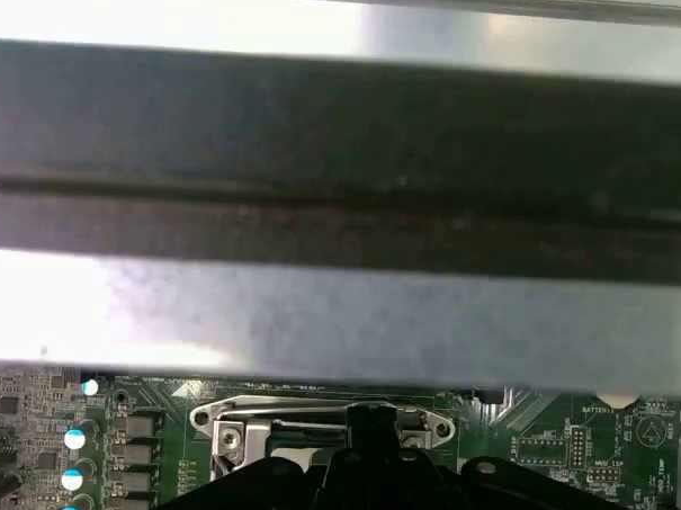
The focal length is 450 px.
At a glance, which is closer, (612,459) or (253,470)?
(253,470)

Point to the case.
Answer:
[345,306]

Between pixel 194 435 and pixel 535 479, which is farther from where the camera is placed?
pixel 194 435

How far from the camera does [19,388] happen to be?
171 millimetres

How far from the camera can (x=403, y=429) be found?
0.559 feet

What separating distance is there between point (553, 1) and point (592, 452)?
19.6 cm

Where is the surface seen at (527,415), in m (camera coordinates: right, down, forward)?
(0.074, 0.064, 0.175)

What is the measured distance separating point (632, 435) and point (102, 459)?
20.8 centimetres

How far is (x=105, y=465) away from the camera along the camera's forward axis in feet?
0.560

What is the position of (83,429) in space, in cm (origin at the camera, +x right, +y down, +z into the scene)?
(-9.7, 6.6, 16.7)

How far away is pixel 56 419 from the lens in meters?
0.171

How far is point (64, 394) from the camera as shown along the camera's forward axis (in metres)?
0.171

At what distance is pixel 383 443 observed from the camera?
0.171 meters

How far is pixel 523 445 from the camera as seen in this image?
175 mm

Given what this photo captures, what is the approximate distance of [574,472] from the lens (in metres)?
0.175

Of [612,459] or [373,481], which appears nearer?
[373,481]

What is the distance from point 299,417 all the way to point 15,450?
0.110 m
